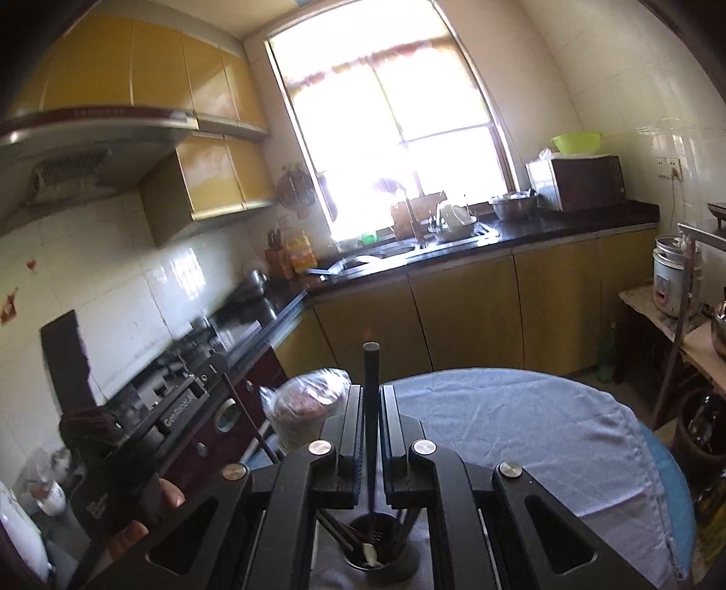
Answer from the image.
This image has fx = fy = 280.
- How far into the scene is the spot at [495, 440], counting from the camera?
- That's 42.3 centimetres.
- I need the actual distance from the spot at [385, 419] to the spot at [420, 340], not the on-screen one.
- ~108.7 centimetres
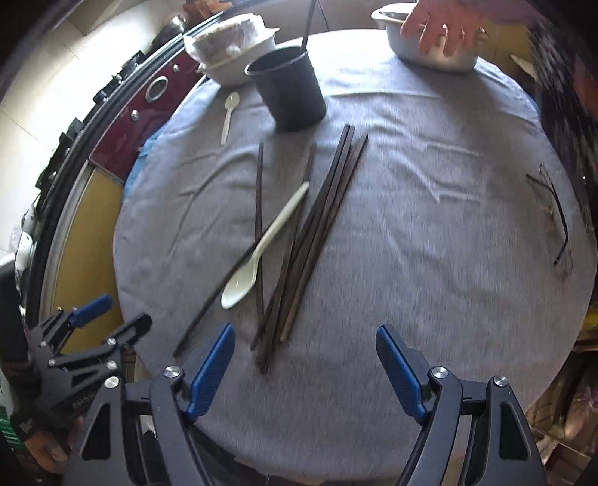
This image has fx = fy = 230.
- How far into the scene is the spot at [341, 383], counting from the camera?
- That's 17.4 centimetres.
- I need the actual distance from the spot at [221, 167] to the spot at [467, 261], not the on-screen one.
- ~32.1 centimetres
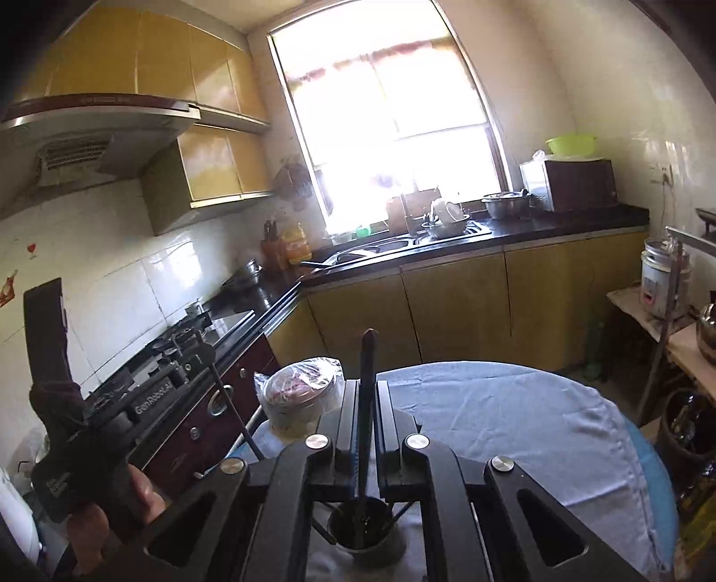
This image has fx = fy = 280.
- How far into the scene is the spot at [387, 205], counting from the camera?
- That's 146.5 centimetres.
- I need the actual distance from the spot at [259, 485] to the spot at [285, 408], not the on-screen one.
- ~39.9 centimetres
